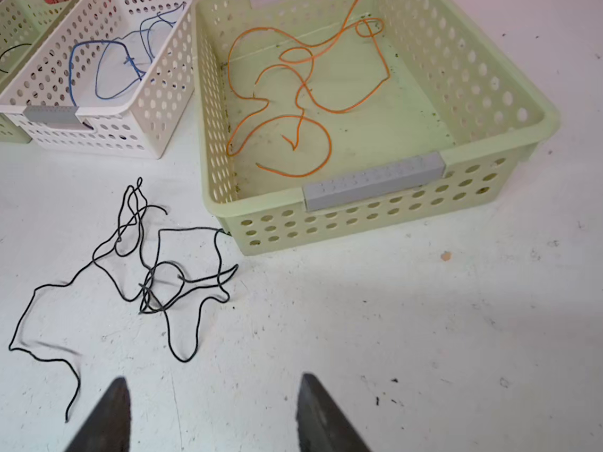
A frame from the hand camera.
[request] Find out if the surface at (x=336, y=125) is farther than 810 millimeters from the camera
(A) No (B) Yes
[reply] (A) No
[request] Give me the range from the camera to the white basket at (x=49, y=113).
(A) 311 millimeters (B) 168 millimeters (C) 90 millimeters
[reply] (A) 311 millimeters
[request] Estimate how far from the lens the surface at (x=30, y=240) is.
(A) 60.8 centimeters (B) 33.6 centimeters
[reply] (B) 33.6 centimeters
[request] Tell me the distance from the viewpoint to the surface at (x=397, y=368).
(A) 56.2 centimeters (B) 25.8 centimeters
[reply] (B) 25.8 centimeters
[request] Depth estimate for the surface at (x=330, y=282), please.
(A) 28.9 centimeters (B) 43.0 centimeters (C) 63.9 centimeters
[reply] (A) 28.9 centimeters
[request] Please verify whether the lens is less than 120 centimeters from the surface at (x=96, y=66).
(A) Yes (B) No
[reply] (A) Yes
